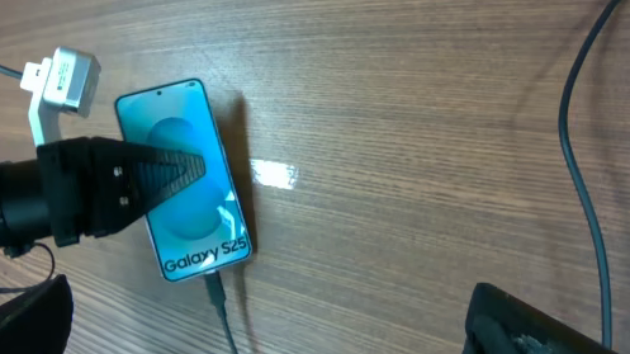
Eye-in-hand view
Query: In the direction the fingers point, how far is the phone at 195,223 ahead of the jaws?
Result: 0.180 meters
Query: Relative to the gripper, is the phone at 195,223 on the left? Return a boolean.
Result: true
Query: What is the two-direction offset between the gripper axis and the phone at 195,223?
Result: 0.055 meters to the left, 0.102 meters down
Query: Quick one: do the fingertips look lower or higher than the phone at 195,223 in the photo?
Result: lower
